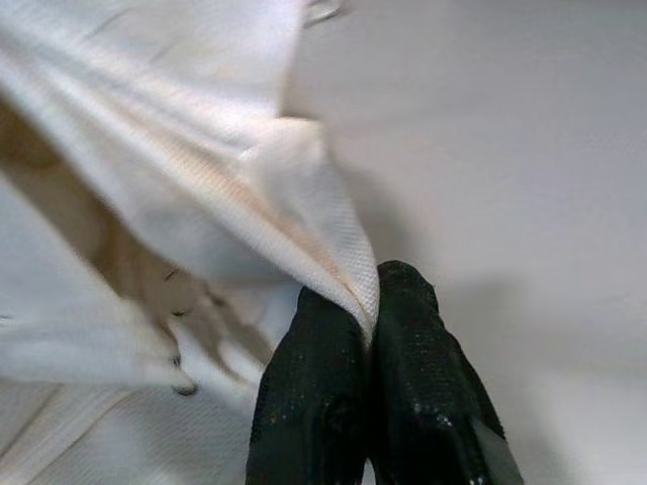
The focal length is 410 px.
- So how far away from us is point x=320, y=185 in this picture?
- 7.7 cm
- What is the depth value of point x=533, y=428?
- 12.8 cm
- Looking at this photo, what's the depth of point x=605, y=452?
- 12.2 cm
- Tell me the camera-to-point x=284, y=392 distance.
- 6.1 cm
